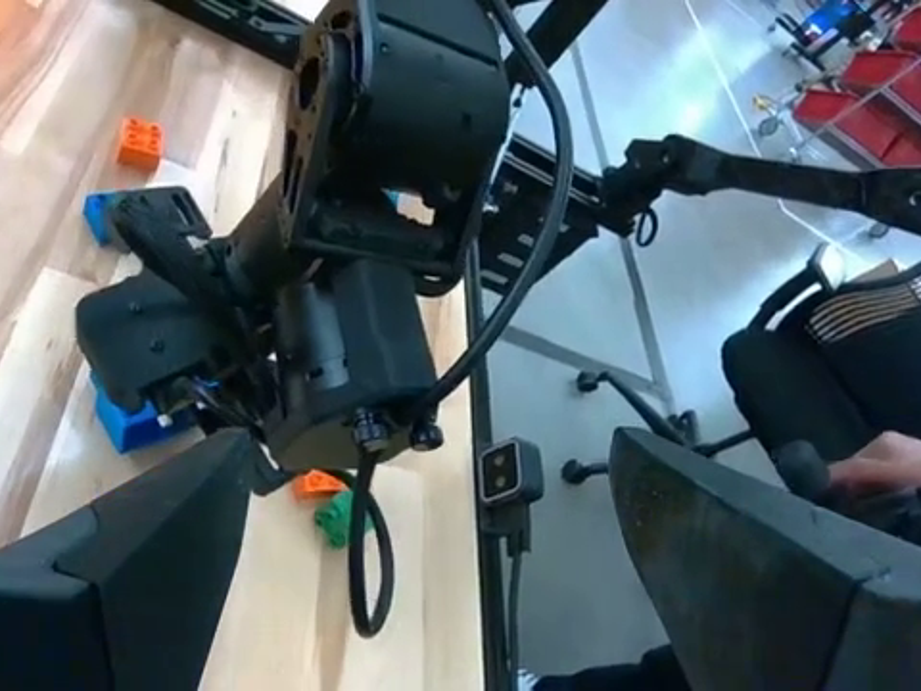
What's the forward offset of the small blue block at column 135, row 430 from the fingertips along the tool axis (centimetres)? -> 24 centimetres.
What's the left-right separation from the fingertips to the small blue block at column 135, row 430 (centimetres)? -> Left 16 centimetres.
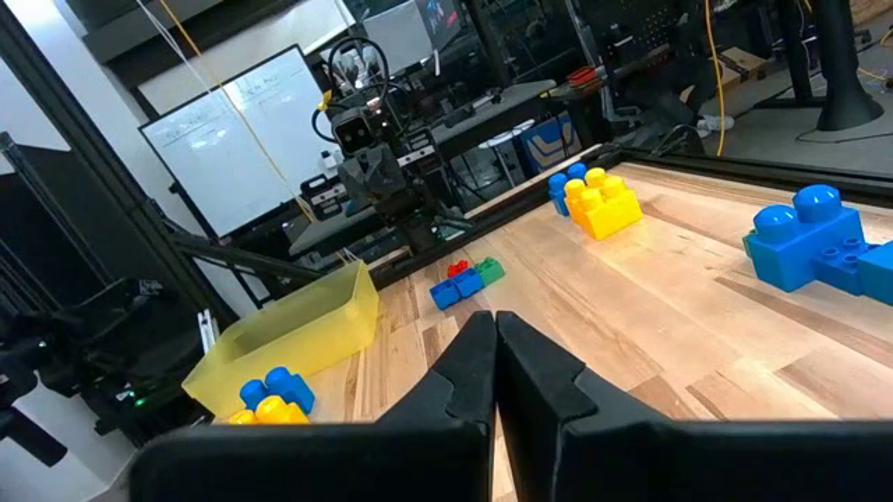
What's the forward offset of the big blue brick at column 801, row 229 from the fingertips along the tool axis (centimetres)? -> 21 centimetres.
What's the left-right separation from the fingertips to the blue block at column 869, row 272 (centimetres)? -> Right 25 centimetres.
